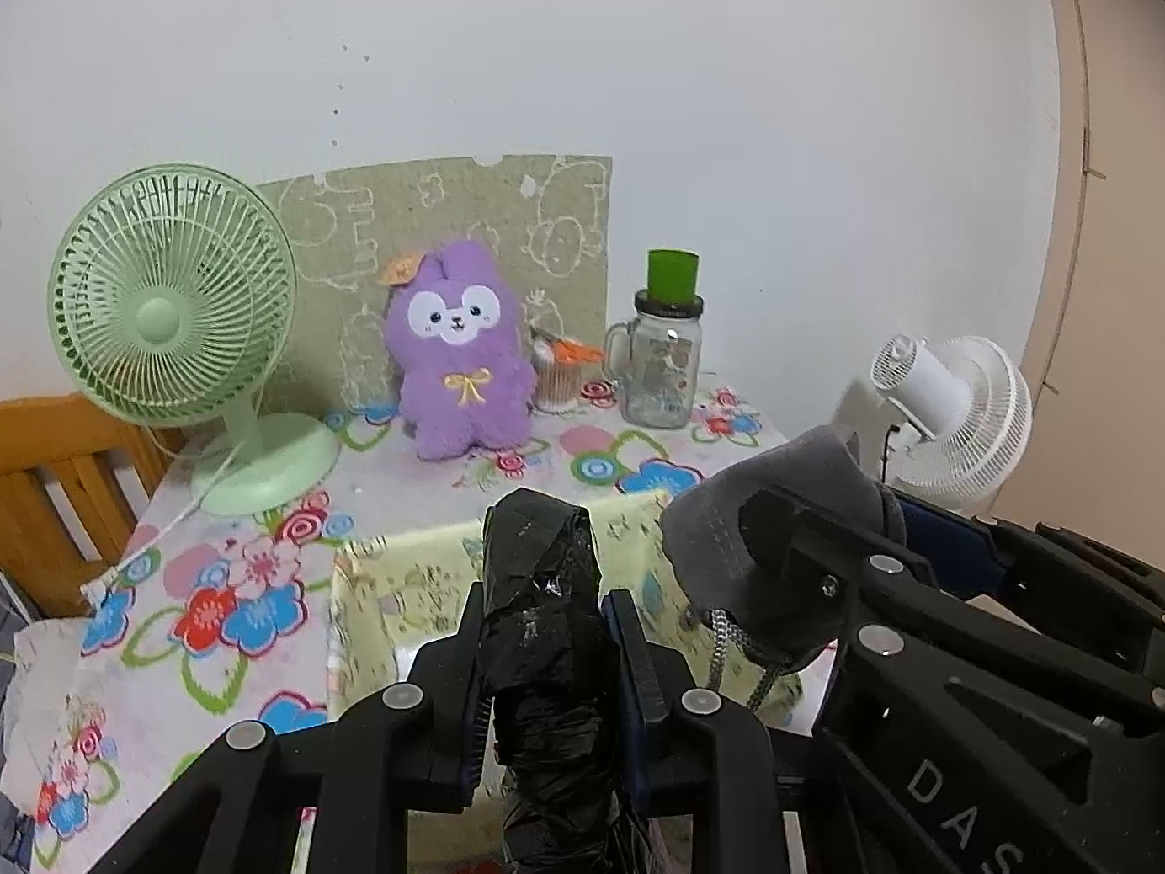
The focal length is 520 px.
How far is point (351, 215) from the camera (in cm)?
48.0
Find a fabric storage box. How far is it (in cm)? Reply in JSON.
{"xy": [396, 594], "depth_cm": 28.2}
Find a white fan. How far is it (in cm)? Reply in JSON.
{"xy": [962, 397], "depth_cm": 57.8}
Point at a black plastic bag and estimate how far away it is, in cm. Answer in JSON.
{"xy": [588, 864], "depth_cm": 7.0}
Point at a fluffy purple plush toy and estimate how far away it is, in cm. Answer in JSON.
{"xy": [466, 389], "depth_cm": 48.1}
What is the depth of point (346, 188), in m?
0.46
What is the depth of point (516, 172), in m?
0.50
